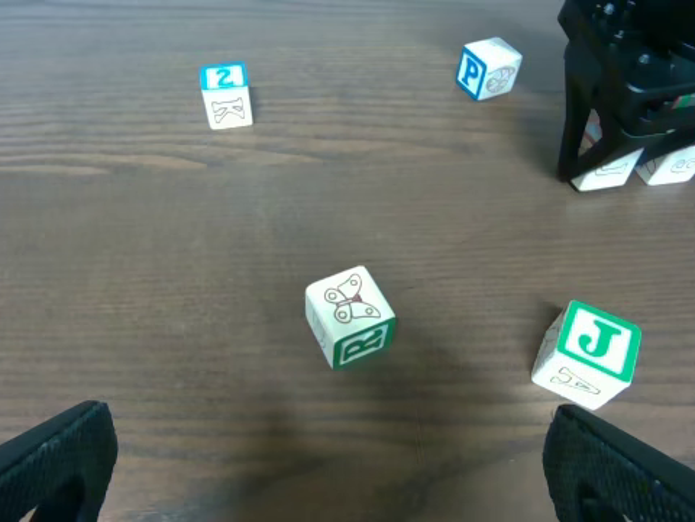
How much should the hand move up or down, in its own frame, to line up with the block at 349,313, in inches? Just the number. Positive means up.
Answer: -1.4
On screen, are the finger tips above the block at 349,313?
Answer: no
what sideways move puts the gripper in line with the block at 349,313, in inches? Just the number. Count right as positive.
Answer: +0.4
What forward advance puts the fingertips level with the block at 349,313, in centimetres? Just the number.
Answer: 9.9
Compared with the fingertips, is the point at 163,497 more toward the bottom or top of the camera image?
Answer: bottom
